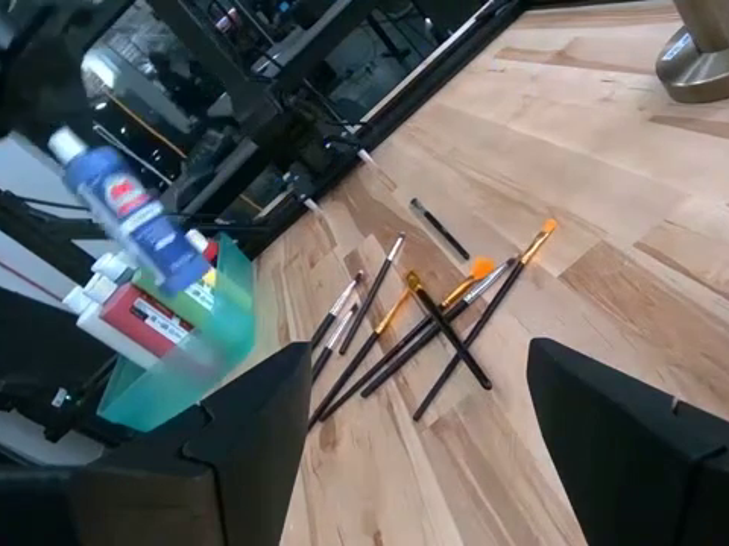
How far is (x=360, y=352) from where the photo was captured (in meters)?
0.404

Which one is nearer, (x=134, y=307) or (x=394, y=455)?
(x=394, y=455)

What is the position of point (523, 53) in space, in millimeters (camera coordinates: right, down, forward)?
(197, -271, 598)

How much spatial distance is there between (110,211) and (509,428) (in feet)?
1.212

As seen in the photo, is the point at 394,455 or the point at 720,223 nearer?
the point at 720,223

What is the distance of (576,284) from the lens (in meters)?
0.302

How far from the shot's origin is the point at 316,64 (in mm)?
1128

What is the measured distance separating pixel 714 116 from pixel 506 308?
187 millimetres

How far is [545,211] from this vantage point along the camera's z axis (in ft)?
1.204

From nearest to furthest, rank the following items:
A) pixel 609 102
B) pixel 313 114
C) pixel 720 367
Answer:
pixel 720 367, pixel 609 102, pixel 313 114

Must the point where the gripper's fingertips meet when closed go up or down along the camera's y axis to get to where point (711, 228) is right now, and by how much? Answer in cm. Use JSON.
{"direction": "up", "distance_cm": 4.3}

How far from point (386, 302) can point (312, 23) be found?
924 millimetres

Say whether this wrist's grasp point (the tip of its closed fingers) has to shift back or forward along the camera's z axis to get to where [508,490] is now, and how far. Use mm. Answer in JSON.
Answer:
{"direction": "forward", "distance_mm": 134}

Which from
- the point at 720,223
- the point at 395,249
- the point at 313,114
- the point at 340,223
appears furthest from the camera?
the point at 313,114

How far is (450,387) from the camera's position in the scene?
0.316m

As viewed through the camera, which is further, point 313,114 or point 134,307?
point 313,114

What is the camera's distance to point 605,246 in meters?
0.306

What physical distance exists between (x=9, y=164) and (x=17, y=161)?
0.155 ft

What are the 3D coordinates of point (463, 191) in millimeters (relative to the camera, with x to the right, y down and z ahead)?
(97, -78, 472)

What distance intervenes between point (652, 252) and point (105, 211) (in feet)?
1.387

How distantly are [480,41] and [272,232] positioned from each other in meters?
0.418

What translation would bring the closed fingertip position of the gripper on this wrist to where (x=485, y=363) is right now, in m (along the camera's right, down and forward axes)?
(0.062, 0.039, 0.201)

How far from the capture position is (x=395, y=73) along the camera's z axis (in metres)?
4.168

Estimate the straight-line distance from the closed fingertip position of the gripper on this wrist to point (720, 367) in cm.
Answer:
18.0

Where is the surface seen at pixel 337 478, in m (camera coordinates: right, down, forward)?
(-0.017, 0.138, 0.330)

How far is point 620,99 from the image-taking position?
39.8 cm

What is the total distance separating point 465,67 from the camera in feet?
2.314
